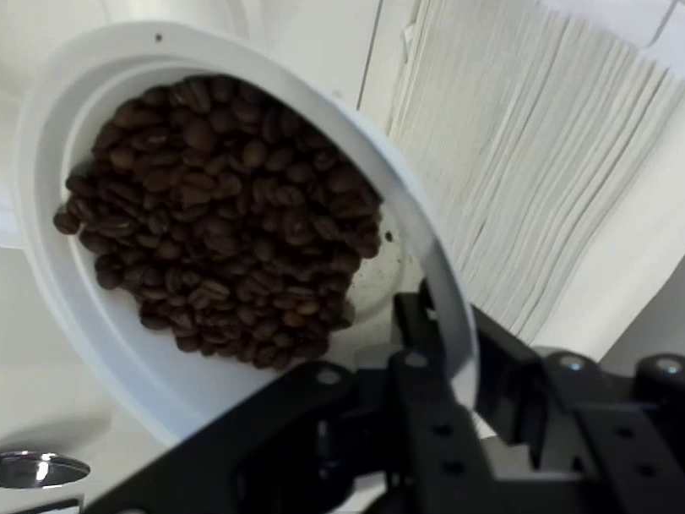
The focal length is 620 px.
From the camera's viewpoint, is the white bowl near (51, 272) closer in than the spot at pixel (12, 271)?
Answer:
yes
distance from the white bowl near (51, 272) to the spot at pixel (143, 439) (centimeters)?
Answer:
33.4 centimeters
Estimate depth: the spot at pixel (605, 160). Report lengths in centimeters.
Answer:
26.4 centimeters
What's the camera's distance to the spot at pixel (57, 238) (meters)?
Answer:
0.215 meters
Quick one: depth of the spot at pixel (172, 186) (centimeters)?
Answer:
19.2 centimeters
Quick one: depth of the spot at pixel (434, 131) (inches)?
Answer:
14.2 inches
